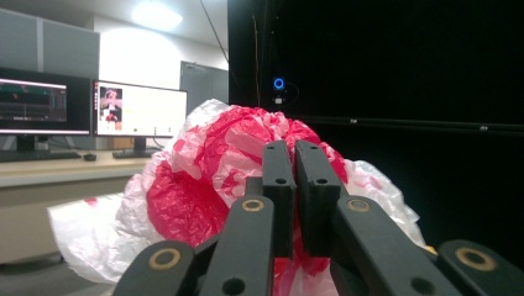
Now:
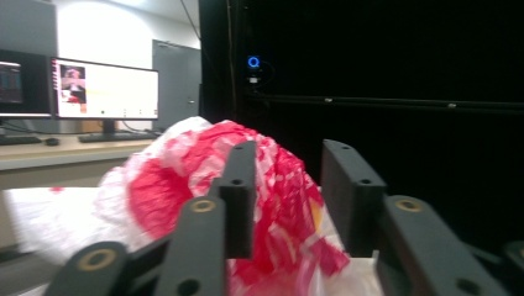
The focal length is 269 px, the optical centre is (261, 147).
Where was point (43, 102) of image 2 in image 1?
[84, 121]
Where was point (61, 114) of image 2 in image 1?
[99, 131]
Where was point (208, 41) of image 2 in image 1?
[235, 62]
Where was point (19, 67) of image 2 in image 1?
[65, 89]
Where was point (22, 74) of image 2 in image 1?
[68, 95]
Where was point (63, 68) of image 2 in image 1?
[103, 89]
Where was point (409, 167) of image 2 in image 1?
[439, 190]
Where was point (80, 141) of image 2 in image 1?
[114, 157]
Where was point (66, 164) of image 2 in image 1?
[101, 179]
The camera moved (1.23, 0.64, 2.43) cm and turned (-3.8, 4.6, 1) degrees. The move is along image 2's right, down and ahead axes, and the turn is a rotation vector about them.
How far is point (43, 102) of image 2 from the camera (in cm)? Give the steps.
Match in image 1: (84, 121)
Lens distortion: small
Without the rotation = (84, 121) rotated by (3.8, -4.6, -1) degrees = (49, 104)
Shift in x = 49 − 43 = 6 px, too small to triangulate
Estimated depth ≈ 144.9 cm
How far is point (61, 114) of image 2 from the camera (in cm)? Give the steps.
Match in image 1: (99, 131)
Lens distortion: small
Without the rotation = (99, 131) rotated by (3.8, -4.6, -1) degrees = (66, 115)
Shift in x = 66 − 61 = 5 px, too small to triangulate
Estimated depth ≈ 149.8 cm
